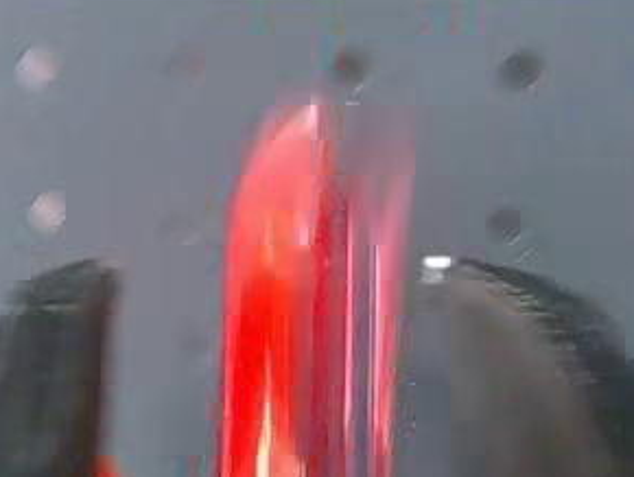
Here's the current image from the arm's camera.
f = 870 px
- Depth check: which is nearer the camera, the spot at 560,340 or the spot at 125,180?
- the spot at 560,340
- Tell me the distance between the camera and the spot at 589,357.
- 8.5 centimetres
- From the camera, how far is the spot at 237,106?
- 13.1 centimetres
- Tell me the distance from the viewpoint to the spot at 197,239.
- 13.8 centimetres
